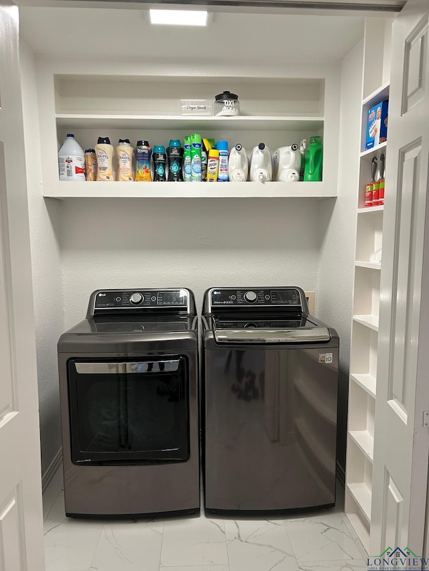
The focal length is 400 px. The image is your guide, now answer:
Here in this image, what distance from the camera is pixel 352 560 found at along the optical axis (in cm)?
172

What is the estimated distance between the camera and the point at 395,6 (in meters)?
1.02

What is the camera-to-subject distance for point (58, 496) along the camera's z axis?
7.02 feet

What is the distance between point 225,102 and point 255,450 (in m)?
1.78

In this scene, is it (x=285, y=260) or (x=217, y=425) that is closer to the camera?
(x=217, y=425)

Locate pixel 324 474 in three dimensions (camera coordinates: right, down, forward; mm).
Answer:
(531, 916, 1944)

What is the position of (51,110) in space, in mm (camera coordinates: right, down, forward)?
(-851, -913, 2094)

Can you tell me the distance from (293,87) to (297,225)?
809 mm

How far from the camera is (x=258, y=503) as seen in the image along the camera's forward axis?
1936mm

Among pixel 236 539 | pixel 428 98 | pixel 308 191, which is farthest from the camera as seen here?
pixel 308 191

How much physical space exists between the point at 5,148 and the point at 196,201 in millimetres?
1567

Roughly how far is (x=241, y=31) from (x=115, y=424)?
1903 mm

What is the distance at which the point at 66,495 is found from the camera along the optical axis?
190 cm

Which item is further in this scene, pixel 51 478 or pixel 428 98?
pixel 51 478

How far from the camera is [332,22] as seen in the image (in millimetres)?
1757

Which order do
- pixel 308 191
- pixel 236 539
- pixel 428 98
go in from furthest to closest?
pixel 308 191
pixel 236 539
pixel 428 98

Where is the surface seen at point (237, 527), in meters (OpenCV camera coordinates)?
(0.11, 1.16, 1.93)

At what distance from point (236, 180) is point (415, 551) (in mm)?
1766

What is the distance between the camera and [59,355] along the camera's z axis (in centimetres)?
183

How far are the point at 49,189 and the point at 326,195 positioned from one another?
1.49 metres

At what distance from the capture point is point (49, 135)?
6.89ft

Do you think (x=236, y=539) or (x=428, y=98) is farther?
(x=236, y=539)

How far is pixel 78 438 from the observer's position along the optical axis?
1.87 metres
